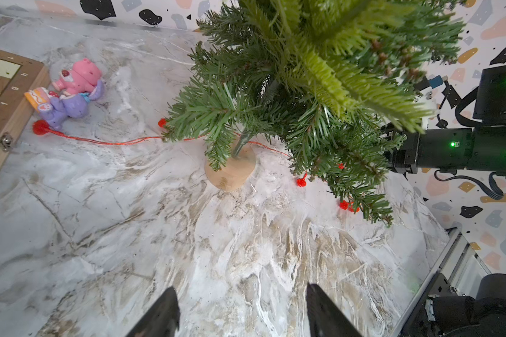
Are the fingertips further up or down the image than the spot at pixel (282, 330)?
Up.
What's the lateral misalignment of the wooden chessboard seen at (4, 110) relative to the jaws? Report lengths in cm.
left: 27.9
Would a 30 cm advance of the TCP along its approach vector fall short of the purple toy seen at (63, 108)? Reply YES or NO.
NO.
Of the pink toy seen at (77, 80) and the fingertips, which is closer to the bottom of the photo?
The fingertips.
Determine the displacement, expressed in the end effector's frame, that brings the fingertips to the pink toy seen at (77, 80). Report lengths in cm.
left: 24.4, up: 7.6, forward: 26.6
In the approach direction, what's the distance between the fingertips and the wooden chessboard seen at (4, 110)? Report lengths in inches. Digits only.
7.3
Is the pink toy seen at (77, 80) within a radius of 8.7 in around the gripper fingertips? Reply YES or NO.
NO.
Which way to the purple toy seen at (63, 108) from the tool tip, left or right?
left
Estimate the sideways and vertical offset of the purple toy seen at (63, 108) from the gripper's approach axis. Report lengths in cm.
left: 23.7, up: 4.7
